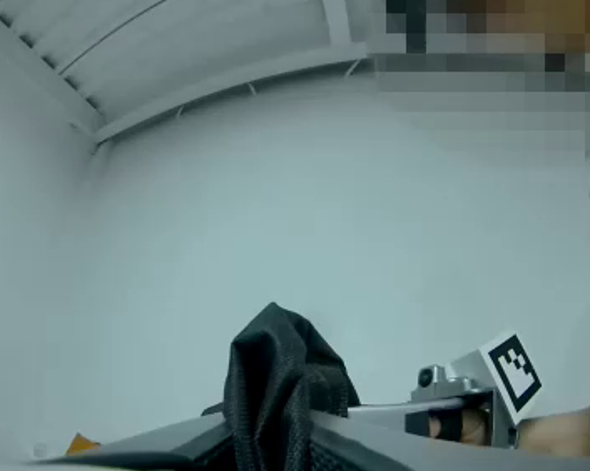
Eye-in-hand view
How far is the spot at (x=218, y=351) from me, looking through this camera? (Unit: cm) Roughly is fine. Tell me briefly. Roughly 86 centimeters.
How far is the spot at (x=211, y=149) from me, looking through this camera? (Unit: cm) Roughly is fine. Tell me briefly. Roughly 147 centimeters.
How far is the spot at (x=102, y=348) from me, looking through this camera? (Unit: cm) Roughly is fine. Tell me briefly. Roughly 96 centimeters.
How far is the spot at (x=455, y=177) from me, looking through this camera? (Unit: cm) Roughly is fine. Tell me briefly. Roughly 103 centimeters.
How far is the spot at (x=393, y=104) from me, looking through this camera? (Unit: cm) Roughly is fine. Tell me briefly. Roughly 134 centimeters.
How far is the spot at (x=462, y=321) from me, looking through this camera? (Unit: cm) Roughly is fine. Tell me briefly. Roughly 75 centimeters.
Checking: how far is the spot at (x=211, y=149) from the spot at (x=455, y=177)? (Unit: cm) Roughly is fine. Tell me briefly. approx 128 centimeters
